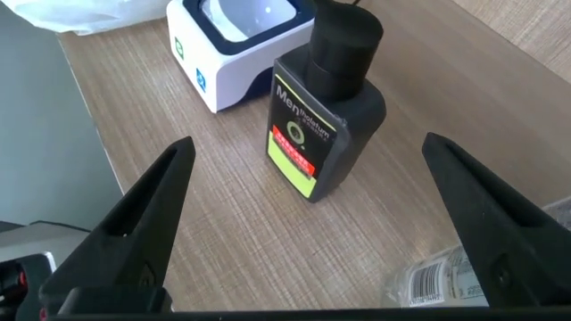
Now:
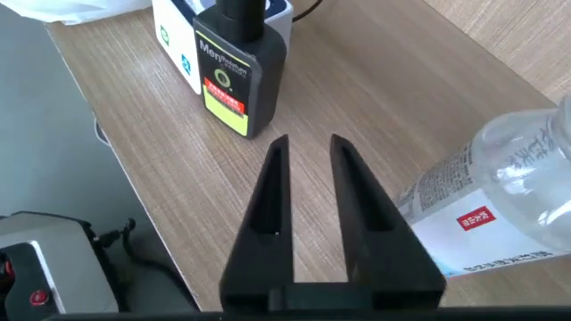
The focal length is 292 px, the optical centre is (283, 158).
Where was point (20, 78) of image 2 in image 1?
[49, 89]
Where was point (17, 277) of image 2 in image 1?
[29, 288]
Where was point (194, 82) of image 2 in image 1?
[209, 100]
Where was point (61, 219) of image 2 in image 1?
[76, 231]
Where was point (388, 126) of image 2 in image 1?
hidden
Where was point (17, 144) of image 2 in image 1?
[42, 152]
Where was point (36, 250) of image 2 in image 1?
[50, 262]
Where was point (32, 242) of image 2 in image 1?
[47, 253]
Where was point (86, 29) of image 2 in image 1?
[99, 40]
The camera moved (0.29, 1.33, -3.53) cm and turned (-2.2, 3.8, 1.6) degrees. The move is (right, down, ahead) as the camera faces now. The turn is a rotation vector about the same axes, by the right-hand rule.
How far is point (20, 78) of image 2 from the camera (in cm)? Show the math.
In image 1: (49, 89)
Lens distortion: small
Corrected for the turn = (49, 89) rotated by (2.2, -3.8, -1.6) degrees = (11, 80)
Shift in x = 11 - 20 = -9 px, too small to triangulate
Depth ≈ 102.4 cm
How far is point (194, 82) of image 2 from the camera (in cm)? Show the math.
In image 1: (209, 100)
Lens distortion: small
Corrected for the turn = (209, 100) rotated by (2.2, -3.8, -1.6) degrees = (185, 89)
Shift in x = 185 - 194 = -9 px, too small to triangulate
Depth ≈ 27.8 cm
